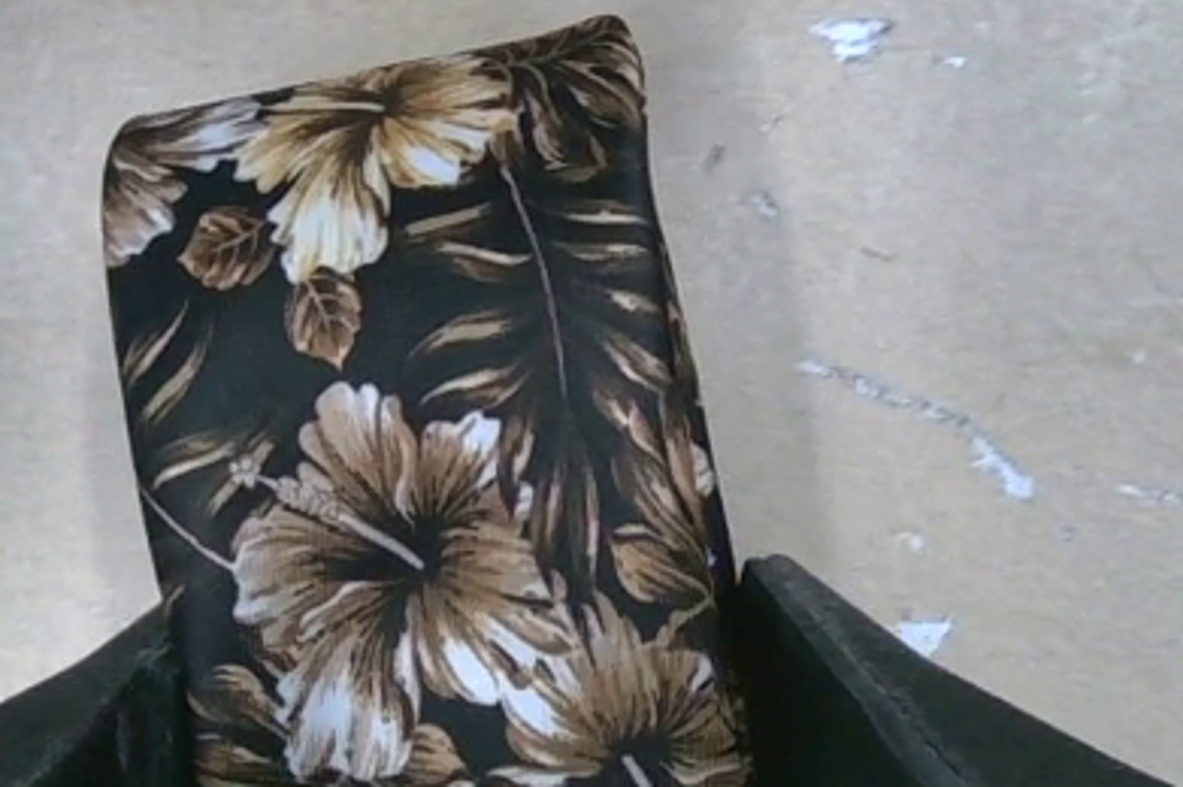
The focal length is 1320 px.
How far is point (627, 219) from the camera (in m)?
0.114
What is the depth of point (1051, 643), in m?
0.150
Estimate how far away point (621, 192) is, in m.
0.114
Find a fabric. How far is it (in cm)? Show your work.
Position in the image: (412, 404)
Endpoints: (190, 676), (728, 577)
Apparent size = sqrt((728 - 190)**2 + (676 - 577)**2) = 547 px
True size ~ 4.6 cm
Distance from the camera = focal length * true size / apparent size = 1320 * 4.6 / 547 = 11.1 cm
